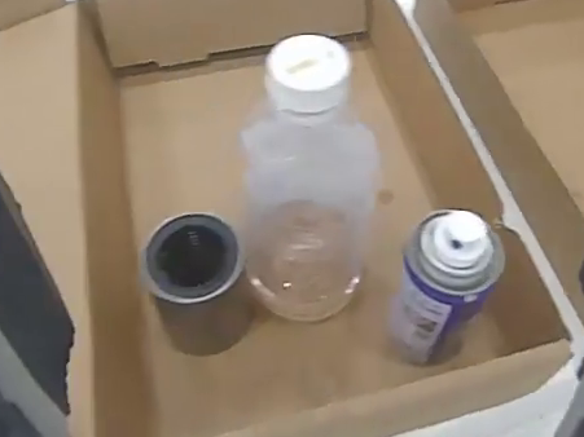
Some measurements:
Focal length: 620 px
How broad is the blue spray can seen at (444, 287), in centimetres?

around 4.1 centimetres

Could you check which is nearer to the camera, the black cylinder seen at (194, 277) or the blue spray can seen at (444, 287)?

the blue spray can

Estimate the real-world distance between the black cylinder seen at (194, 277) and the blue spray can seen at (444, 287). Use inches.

around 5.0 inches

